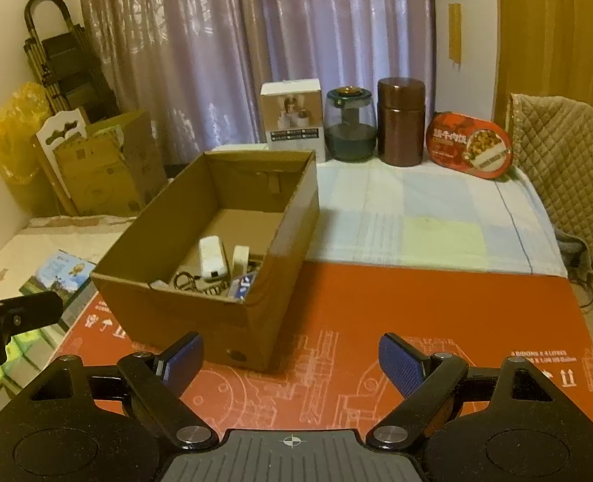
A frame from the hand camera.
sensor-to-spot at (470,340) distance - 14.6 inches
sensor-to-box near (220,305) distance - 11.9 inches
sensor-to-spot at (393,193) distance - 25.4 inches
